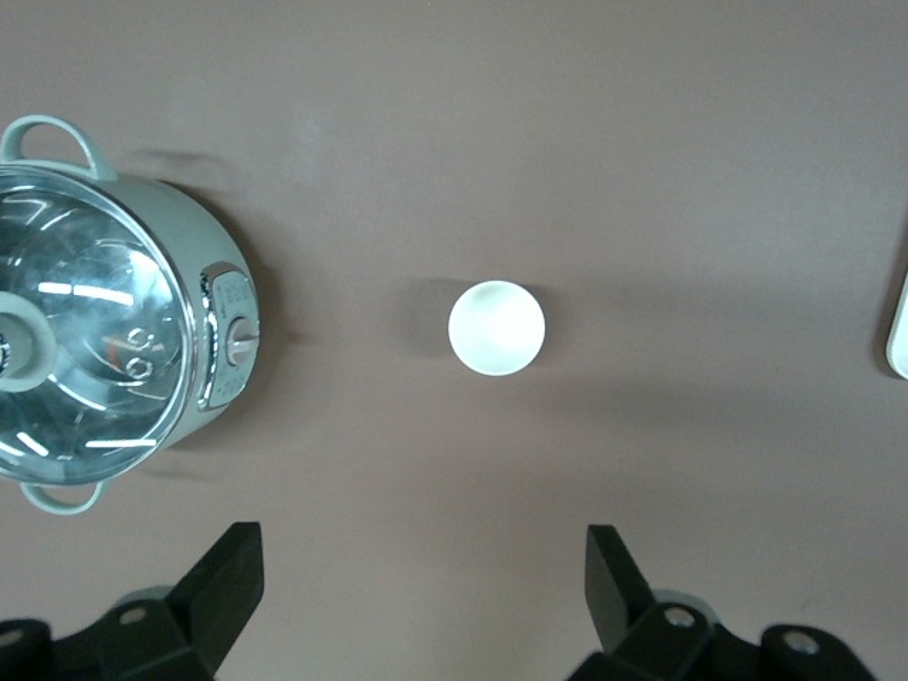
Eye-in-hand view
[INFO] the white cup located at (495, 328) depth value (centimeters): 46.2
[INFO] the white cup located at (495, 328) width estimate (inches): 3.1
